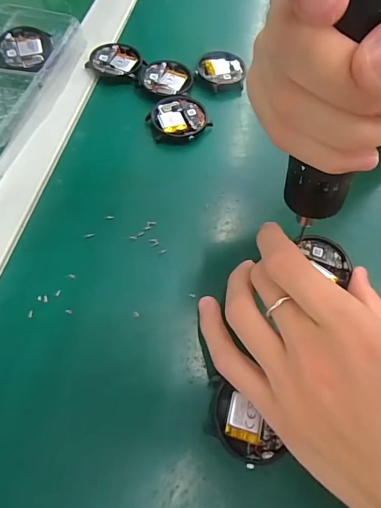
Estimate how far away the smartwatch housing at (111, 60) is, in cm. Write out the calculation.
Endpoints: (88, 61), (142, 61)
True span ≈ 4.9 cm
Span in pixels = 142 - 88 = 54 px
Focal length ≈ 360 px
Depth = focal length · true span / span in pixels = 360 · 4.9 / 54 = 32.7 cm
